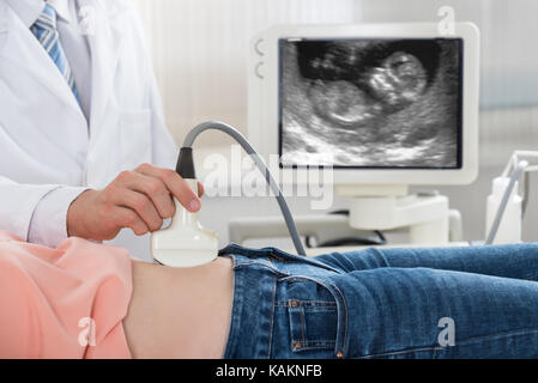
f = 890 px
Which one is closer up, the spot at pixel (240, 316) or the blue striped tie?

the spot at pixel (240, 316)

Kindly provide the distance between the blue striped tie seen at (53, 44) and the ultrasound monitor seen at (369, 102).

0.50 meters

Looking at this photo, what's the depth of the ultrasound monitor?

1.37 meters

